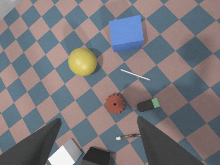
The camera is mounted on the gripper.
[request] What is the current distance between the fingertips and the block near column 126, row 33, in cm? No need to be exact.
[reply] About 20 cm.
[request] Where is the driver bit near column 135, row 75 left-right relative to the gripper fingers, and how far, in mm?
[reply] Right: 75 mm.
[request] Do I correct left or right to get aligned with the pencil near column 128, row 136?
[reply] Right.
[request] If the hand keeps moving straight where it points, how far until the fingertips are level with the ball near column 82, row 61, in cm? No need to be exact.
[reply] About 15 cm.
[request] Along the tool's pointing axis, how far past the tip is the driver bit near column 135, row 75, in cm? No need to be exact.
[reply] About 17 cm.
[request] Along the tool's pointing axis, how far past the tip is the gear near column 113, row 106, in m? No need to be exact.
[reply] About 0.12 m.
